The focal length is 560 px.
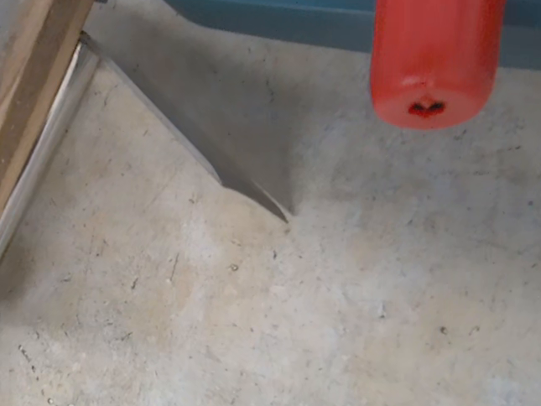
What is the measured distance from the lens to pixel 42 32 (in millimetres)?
226

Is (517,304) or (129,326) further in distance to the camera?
(129,326)

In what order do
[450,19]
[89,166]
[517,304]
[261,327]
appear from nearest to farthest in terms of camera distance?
[450,19] < [517,304] < [261,327] < [89,166]

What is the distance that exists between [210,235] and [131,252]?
41 millimetres

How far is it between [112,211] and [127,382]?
77 mm

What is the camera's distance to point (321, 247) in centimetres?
23.9

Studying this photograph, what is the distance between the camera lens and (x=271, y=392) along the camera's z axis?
0.771ft

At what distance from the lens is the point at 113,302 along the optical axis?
0.854ft

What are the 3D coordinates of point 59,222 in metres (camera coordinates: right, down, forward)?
(-0.109, 0.010, 0.276)

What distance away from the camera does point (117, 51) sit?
0.28 m

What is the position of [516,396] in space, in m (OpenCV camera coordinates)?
(0.079, 0.062, 0.214)

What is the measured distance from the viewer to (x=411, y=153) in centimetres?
23.6

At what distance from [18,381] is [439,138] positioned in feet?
0.72

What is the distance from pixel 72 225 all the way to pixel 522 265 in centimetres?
18.9

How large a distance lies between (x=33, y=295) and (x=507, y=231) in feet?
0.69

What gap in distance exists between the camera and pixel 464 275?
22.4 cm

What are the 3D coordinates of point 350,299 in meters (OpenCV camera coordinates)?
(0.028, 0.036, 0.233)

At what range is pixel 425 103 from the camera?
0.14 metres

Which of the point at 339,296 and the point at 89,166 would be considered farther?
the point at 89,166

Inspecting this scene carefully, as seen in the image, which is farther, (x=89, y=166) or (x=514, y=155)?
(x=89, y=166)

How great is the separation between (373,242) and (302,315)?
0.04 meters

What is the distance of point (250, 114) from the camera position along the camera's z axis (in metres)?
0.26

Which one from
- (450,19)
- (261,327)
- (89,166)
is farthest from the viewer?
(89,166)
